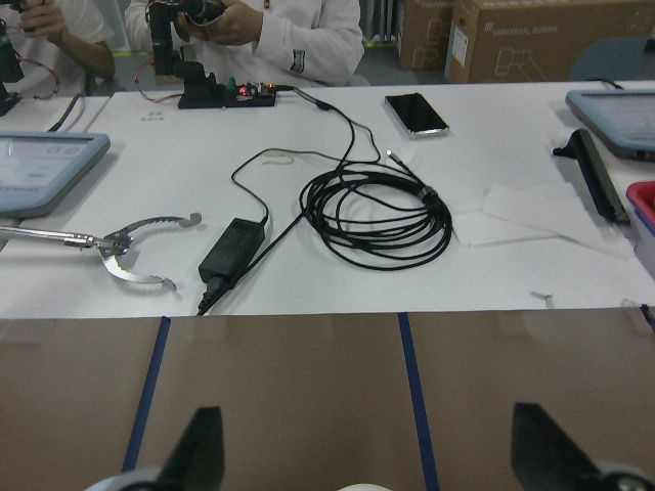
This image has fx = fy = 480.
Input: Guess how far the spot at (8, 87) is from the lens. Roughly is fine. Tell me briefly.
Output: The distance from the camera to the spot at (8, 87) is 1038 millimetres.
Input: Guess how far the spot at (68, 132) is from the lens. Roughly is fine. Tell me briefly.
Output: The distance from the camera to the spot at (68, 132) is 912 millimetres.
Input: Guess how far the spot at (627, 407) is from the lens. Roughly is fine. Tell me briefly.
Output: The distance from the camera to the spot at (627, 407) is 401 millimetres.
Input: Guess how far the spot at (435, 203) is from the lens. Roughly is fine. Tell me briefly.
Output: The distance from the camera to the spot at (435, 203) is 709 millimetres.
